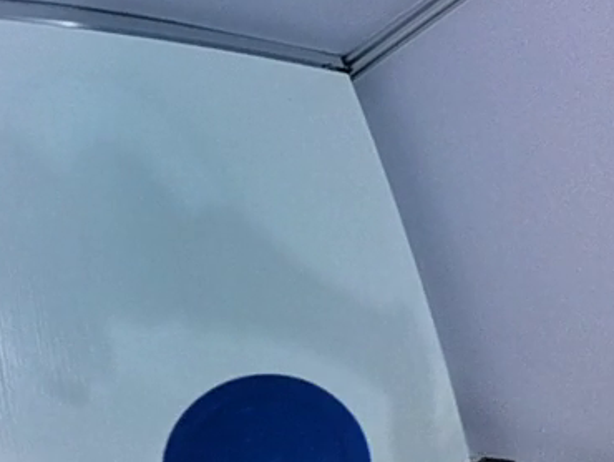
Say the depth of point 311,270. A rough figure will do. Say it as you would aloud.
Answer:
six hundred eighty-one millimetres
Say the depth of point 332,118. A rough figure will do. Say it as you would aloud.
Answer:
eight hundred thirty millimetres
Say the depth of point 432,132. A rough figure will do. Say it as you would aloud.
Answer:
eight hundred twelve millimetres
Say the depth of point 214,45. A rough figure will do. Say it as you would aloud.
Answer:
seven hundred twelve millimetres
Say the depth of point 535,97. A rough figure will do. Say it as you would aloud.
Answer:
six hundred ninety-seven millimetres
Say the depth of point 443,132. A rough figure will do. Say it as you would aloud.
Answer:
seven hundred ninety-eight millimetres
Say the depth of point 47,122. A rough figure will do. Say it as you would aloud.
Answer:
five hundred five millimetres
